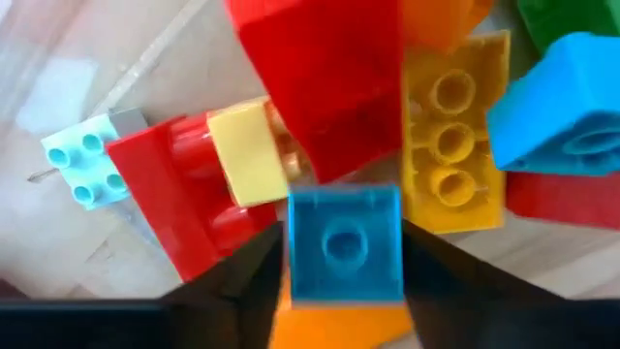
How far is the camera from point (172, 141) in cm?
10.8

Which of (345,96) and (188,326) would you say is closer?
(188,326)

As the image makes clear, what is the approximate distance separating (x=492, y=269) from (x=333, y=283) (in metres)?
0.038

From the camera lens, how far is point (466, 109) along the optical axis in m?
0.101

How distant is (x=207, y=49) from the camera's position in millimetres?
124

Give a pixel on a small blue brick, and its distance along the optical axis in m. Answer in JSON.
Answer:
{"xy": [344, 243], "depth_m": 0.086}

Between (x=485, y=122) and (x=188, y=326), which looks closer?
(x=188, y=326)

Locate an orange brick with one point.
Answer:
[338, 325]

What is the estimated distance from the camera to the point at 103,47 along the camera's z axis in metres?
0.128

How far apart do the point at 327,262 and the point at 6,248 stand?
7.72 inches

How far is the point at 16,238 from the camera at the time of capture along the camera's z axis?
169 mm

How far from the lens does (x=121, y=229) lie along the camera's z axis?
161 millimetres

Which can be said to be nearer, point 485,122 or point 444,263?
point 444,263

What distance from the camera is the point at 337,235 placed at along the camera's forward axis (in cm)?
8.5

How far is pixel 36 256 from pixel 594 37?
25.1 centimetres

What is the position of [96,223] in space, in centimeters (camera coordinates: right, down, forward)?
(-11.2, 2.4, 16.1)

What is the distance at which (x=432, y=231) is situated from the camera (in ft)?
0.369

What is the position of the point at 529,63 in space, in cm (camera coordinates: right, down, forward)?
(7.9, -4.2, 11.3)

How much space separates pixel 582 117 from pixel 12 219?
9.49 inches
